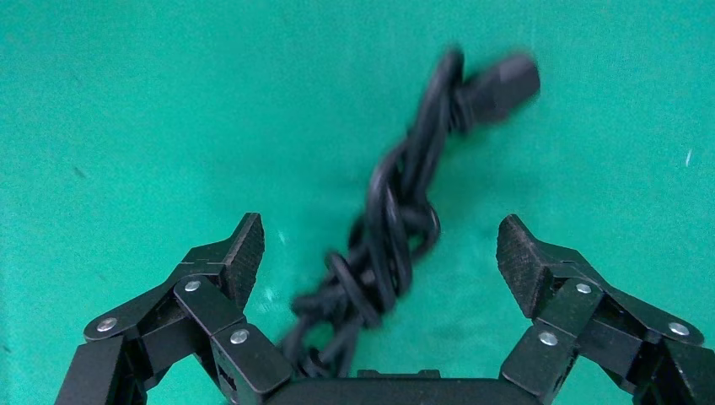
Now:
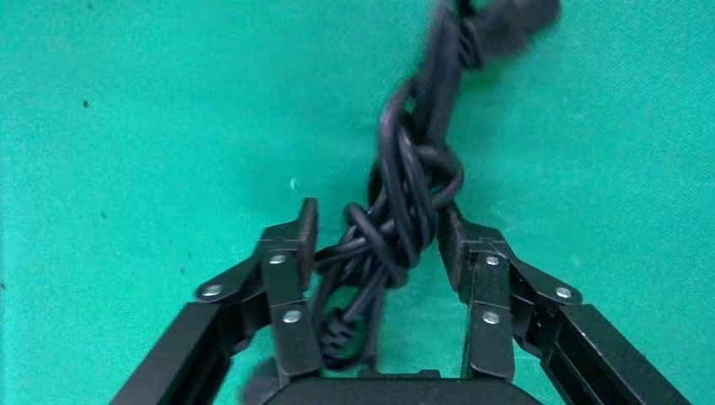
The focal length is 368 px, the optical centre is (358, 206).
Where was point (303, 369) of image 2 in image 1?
on the gripper
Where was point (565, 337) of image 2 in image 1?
on the gripper
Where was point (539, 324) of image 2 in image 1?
on the gripper
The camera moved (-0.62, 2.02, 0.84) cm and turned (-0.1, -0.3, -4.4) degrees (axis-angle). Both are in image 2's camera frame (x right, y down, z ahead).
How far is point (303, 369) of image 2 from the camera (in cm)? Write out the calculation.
Same point in image 1: it moves with the camera, so can't triangulate
Depth by eye ~ 8.0 cm
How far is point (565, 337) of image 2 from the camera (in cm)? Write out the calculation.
Same point in image 1: it moves with the camera, so can't triangulate
Depth by eye ~ 10.1 cm
